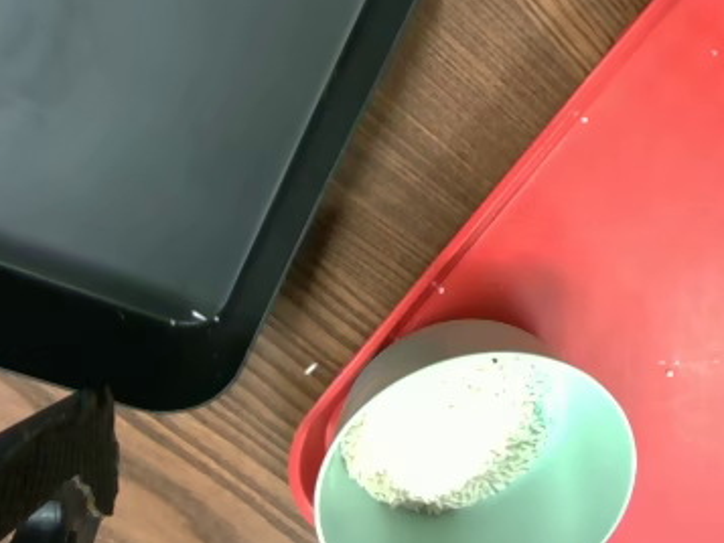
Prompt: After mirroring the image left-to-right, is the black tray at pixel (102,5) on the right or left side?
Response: right

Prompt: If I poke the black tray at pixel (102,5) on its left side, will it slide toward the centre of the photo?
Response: yes

